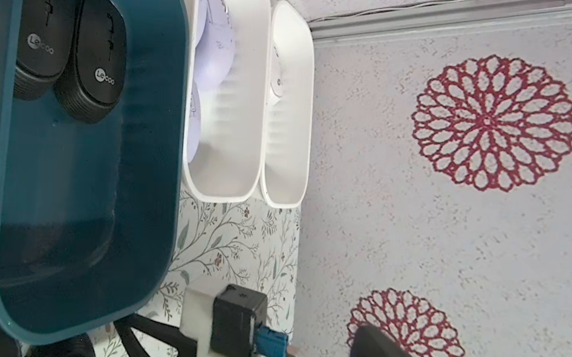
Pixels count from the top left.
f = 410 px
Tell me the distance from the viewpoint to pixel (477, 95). It's 0.795m away.
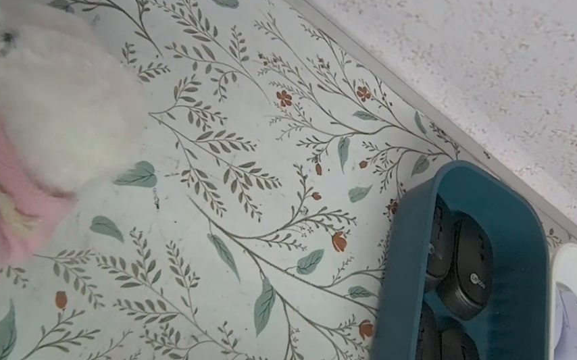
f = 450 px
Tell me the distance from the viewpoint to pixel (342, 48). It's 0.455m away.
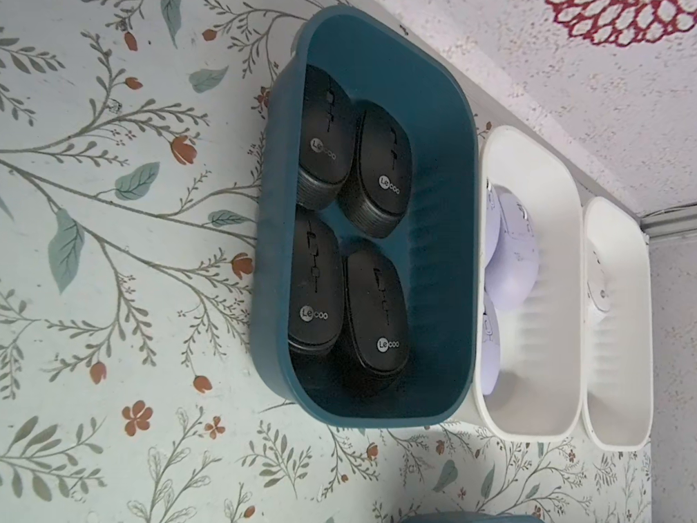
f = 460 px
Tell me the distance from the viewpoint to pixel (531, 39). It's 0.481m away.
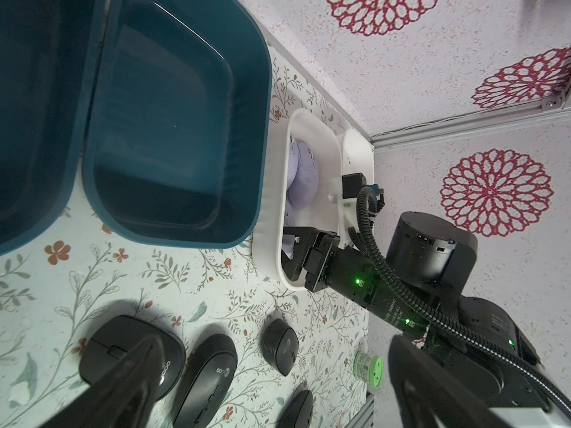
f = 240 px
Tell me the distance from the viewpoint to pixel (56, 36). It's 0.191m away.
